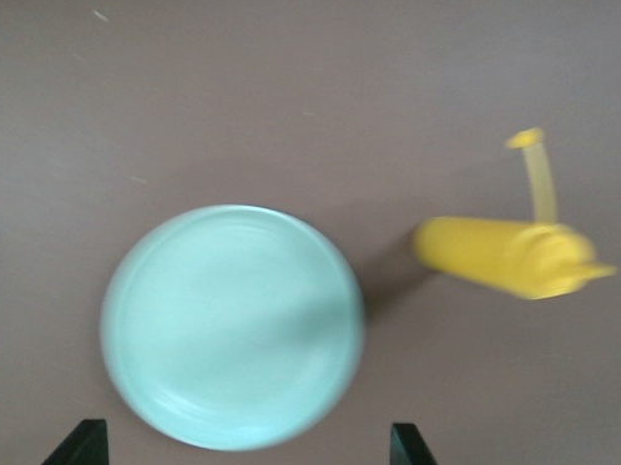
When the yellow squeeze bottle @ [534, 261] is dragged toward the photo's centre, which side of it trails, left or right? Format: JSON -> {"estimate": "right"}
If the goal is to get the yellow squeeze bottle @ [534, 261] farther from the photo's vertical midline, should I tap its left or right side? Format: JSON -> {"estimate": "left"}
